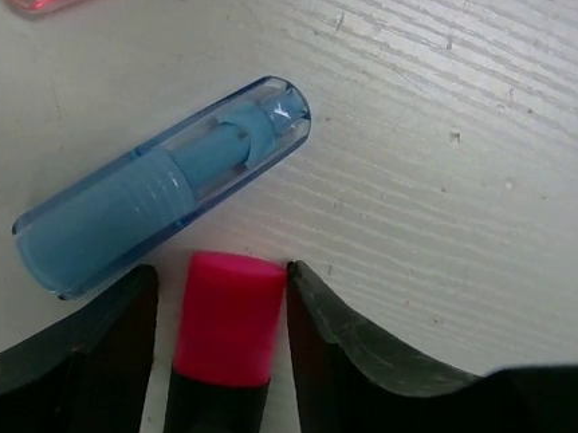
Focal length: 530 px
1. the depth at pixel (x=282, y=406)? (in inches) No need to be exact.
6 inches.
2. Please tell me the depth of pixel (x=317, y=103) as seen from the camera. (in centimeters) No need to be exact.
15 centimeters.
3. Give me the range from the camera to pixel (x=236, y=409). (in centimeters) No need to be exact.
14 centimeters.
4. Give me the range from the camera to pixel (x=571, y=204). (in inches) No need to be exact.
6 inches.
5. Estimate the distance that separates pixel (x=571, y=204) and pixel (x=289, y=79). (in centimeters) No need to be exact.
9 centimeters.
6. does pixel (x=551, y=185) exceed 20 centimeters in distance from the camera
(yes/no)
No.
